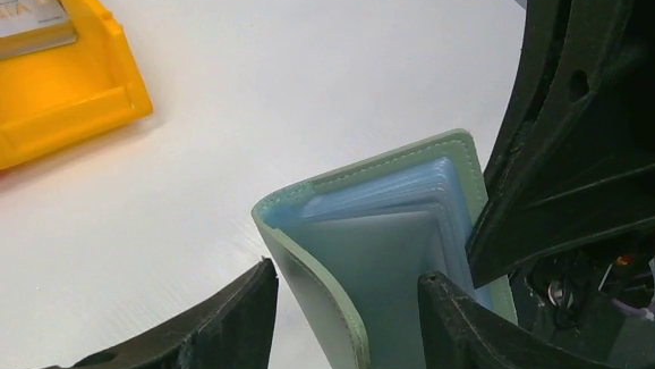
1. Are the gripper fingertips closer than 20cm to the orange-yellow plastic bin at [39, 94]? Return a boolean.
False
